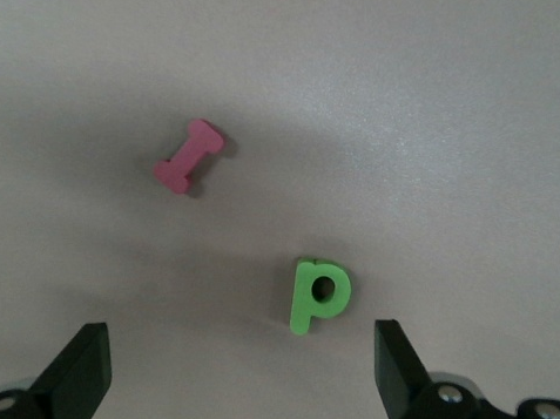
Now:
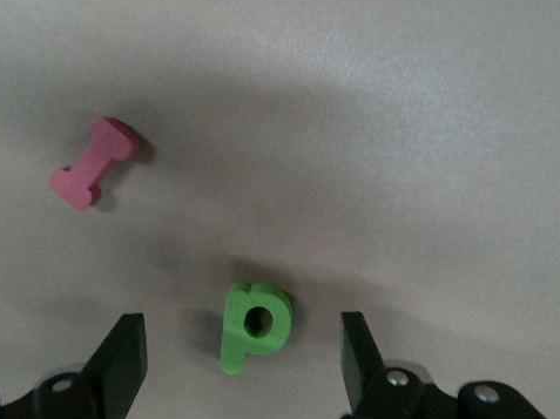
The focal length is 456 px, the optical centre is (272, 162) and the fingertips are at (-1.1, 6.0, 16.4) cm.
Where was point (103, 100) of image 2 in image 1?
[195, 104]
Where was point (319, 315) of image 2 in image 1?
[373, 286]
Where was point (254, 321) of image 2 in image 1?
[320, 287]
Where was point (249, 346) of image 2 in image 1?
[314, 311]
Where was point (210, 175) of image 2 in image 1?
[285, 168]
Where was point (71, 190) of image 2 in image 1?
[170, 178]
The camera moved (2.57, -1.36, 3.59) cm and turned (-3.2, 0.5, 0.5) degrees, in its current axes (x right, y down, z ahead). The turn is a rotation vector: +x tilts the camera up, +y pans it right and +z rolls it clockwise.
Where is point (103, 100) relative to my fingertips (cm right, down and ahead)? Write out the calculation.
Match in image 1: (195, 104)
Lens distortion: small
Corrected for the turn = (195, 104) rotated by (3.2, -0.5, -0.5) degrees = (190, 79)
Parallax in x = 190 - 103 = 87 px
Pixels from centre = 190 - 272 = -82 px
Depth = (focal length * move right - pixels from centre * move ahead) / parallax = (456 * 2.57 - (-82) * 3.59) / 87 = (1171.92 - (-294.38)) / 87 = 1466.3 / 87 = 16.9 cm
Right of the camera = (x - centre x) * depth / focal length = (103 - 272) * 16.9 / 456 = -6.3 cm
Down from the camera = (y - centre y) * depth / focal length = (100 - 162) * 16.9 / 456 = -2.3 cm
From the fingertips = (right, down, depth) - fingertips = (-6.3, -2.3, 16.9) - (-1.1, 6.0, 16.4) = (-5.2, -8.3, 0.5) cm
Between the fingers? no
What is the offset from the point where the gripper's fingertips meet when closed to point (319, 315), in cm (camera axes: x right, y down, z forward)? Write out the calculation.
Match in image 1: (373, 286)
Lens distortion: small
Corrected for the turn = (373, 286) rotated by (3.2, -0.5, -0.5) degrees = (368, 258)
Parallax in y = 258 - 315 = -57 px
Pixels from centre = 258 - 162 = 96 px
Depth = (focal length * move down - pixels from centre * move ahead) / parallax = (456 * (-1.36) - 96 * 3.59) / (-57) = (-620.16 - 344.64) / (-57) = -964.8 / (-57) = 16.9 cm
Right of the camera = (x - centre x) * depth / focal length = (319 - 272) * 16.9 / 456 = 1.7 cm
Down from the camera = (y - centre y) * depth / focal length = (315 - 162) * 16.9 / 456 = 5.7 cm
From the fingertips = (right, down, depth) - fingertips = (1.7, 5.7, 16.9) - (-1.1, 6.0, 16.4) = (2.8, -0.3, 0.5) cm
Between the fingers? maybe
